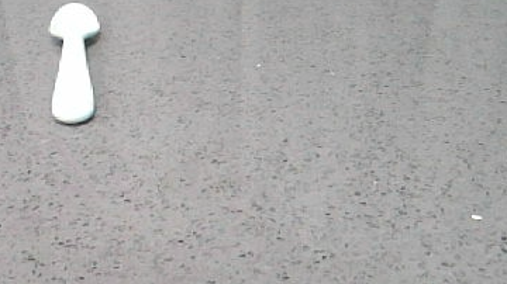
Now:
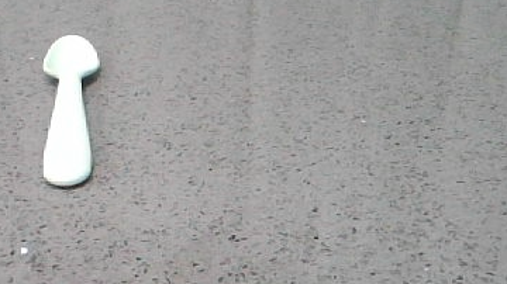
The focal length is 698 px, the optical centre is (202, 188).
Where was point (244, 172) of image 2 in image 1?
[226, 112]
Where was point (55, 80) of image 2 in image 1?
[60, 41]
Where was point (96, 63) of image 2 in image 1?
[97, 27]
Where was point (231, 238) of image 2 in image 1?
[213, 161]
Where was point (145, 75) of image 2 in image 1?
[141, 38]
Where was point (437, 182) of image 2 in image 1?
[391, 119]
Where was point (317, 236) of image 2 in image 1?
[286, 159]
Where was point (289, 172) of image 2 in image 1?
[265, 112]
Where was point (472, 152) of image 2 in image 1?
[424, 97]
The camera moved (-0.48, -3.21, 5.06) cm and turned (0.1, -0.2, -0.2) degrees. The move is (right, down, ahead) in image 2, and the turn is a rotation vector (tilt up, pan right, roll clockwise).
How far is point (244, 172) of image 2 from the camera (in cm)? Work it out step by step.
In image 1: (226, 112)
Lens distortion: small
With the camera's turn undone = (226, 112) rotated by (-0.1, 0.2, 0.2) degrees = (229, 113)
Disparity in y = 113 − 172 = -59 px
Pixels from centre = 113 − 188 = -75 px
Depth = (focal length × move down − pixels from centre × move ahead) / disparity = (698 × (-3.21) − (-75) × 5.06) / (-59) = (-2240.58 − (-379.5)) / (-59) = -1861.08 / (-59) = 31.5 cm
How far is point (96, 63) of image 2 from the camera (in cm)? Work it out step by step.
In image 1: (97, 27)
Lens distortion: small
With the camera's turn undone = (97, 27) rotated by (-0.1, 0.2, 0.2) degrees = (100, 28)
Disparity in y = 28 − 63 = -35 px
Pixels from centre = 28 − 188 = -160 px
Depth = (focal length × move down − pixels from centre × move ahead) / disparity = (698 × (-3.21) − (-160) × 5.06) / (-35) = (-2240.58 − (-809.6)) / (-35) = -1430.98 / (-35) = 40.9 cm
